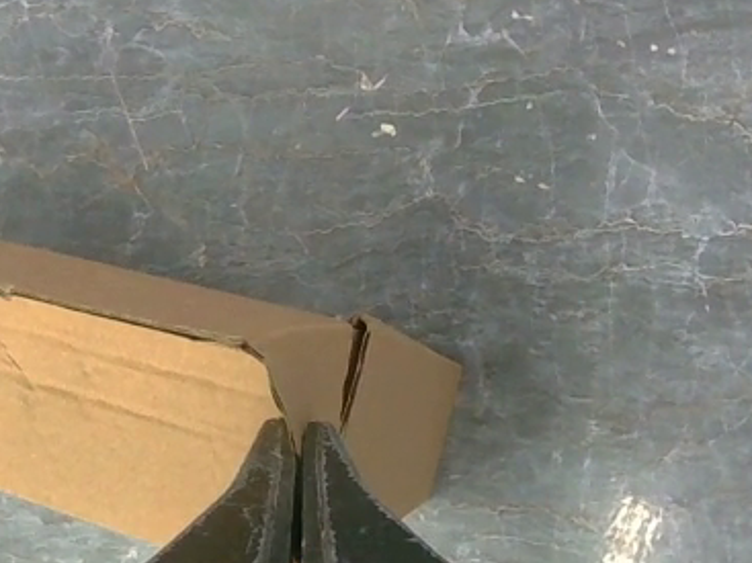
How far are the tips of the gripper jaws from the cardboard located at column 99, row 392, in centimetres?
6 centimetres
